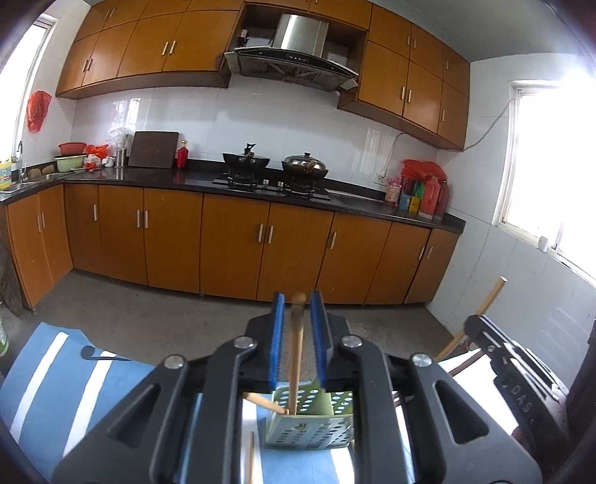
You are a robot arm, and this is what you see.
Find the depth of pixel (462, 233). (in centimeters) 150.0 centimeters
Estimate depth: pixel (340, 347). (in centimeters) 7.4 centimeters
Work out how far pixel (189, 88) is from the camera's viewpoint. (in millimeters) 1312 millimeters
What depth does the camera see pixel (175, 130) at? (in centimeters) 141.9 centimeters
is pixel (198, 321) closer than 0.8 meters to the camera no
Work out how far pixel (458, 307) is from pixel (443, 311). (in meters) 0.167 meters
